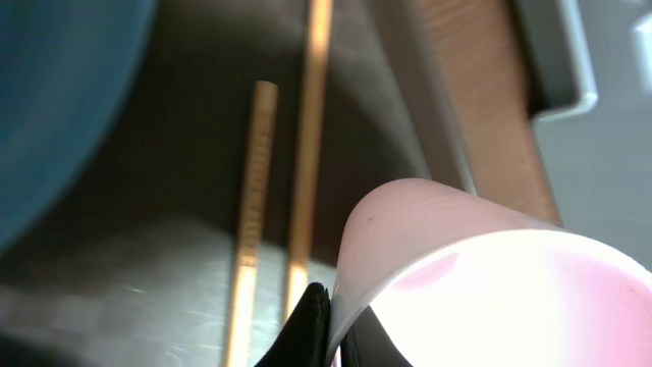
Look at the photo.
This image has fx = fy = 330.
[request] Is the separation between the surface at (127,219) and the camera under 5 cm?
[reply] No.
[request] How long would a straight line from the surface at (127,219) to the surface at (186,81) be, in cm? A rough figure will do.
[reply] It comes to 5 cm.
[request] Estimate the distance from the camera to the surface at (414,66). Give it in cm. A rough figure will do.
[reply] Approximately 16 cm.
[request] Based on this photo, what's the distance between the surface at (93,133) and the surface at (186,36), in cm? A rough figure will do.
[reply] Approximately 5 cm.
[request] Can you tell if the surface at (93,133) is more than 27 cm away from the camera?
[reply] No.
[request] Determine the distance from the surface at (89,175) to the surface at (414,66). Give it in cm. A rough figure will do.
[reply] approx 15 cm
